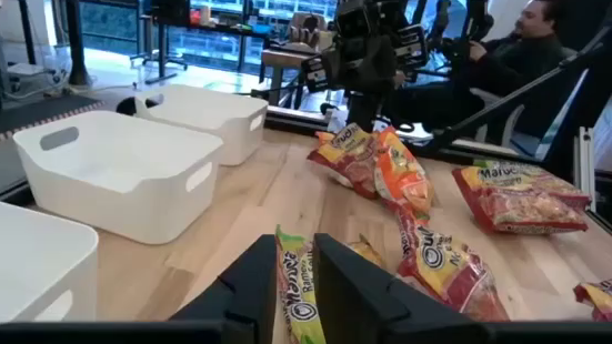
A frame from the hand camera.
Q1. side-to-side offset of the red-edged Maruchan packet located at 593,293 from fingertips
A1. 28.2 cm right.

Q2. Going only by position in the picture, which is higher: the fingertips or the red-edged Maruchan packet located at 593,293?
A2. The fingertips.

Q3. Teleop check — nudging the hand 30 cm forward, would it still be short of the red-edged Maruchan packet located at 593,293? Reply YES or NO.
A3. NO.

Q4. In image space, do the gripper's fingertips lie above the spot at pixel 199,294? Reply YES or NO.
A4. YES.

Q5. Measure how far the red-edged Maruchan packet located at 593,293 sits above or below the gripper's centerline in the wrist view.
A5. 13.8 cm down.

